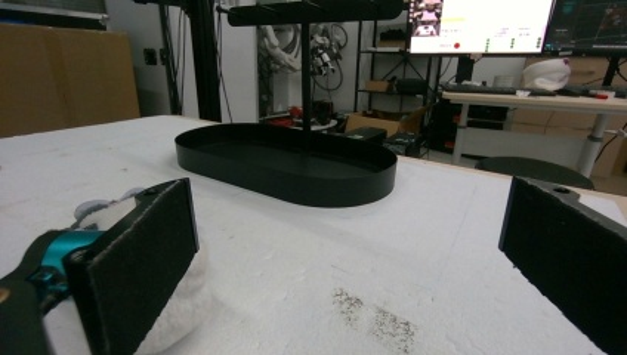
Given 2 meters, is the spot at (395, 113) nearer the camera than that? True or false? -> False.
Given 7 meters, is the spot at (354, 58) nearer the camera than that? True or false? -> True.
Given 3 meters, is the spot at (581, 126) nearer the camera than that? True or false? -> True.
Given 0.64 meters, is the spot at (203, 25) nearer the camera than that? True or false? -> False.
